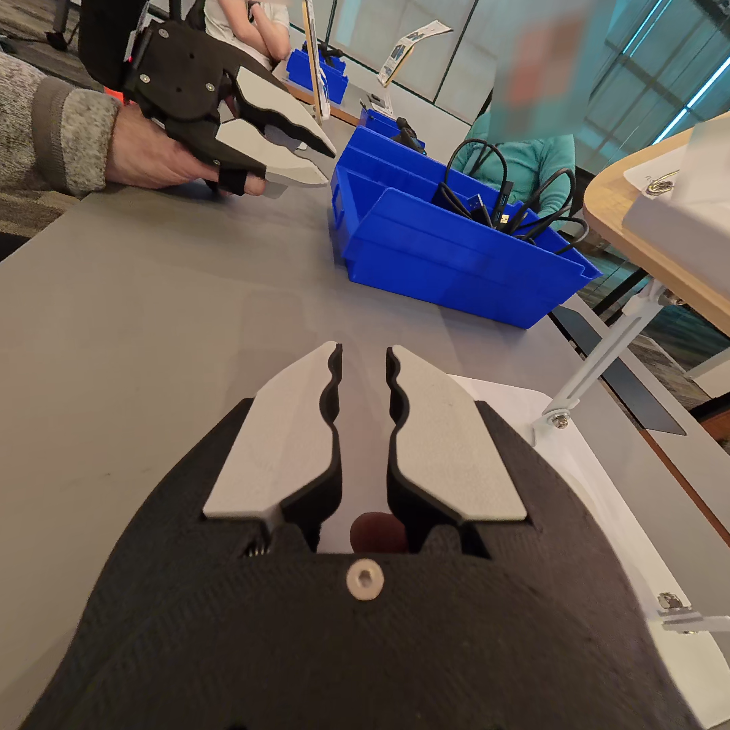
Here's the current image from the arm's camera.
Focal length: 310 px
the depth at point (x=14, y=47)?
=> Estimated at 207.7 centimeters.
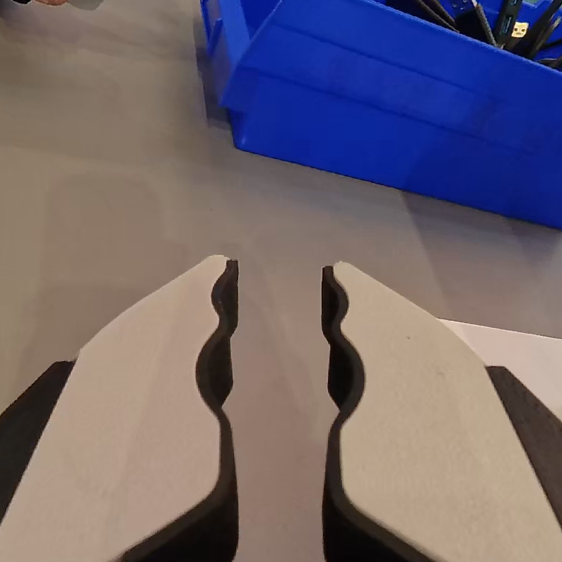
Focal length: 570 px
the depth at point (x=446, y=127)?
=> Estimated at 33.6 centimeters.
